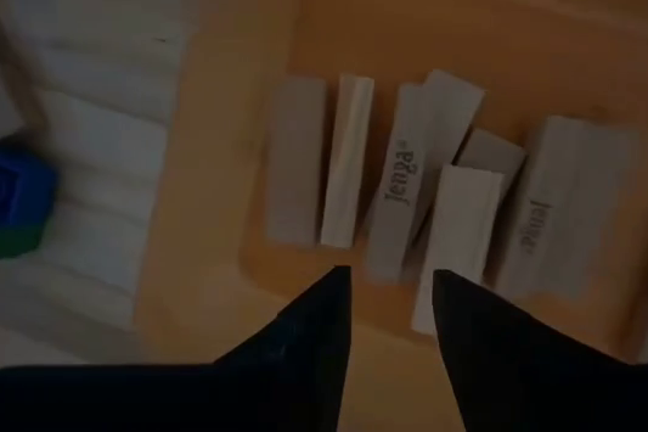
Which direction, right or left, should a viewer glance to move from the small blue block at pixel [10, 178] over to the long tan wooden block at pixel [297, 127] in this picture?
right

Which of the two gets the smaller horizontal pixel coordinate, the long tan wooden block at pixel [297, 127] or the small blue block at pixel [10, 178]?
the small blue block

